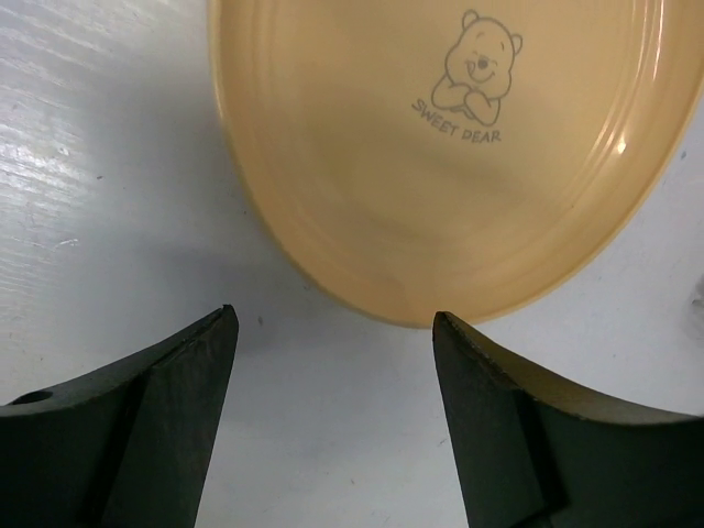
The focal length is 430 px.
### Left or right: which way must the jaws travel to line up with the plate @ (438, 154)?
right

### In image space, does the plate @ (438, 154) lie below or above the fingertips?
above

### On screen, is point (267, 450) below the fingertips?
yes

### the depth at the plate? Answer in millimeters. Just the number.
177

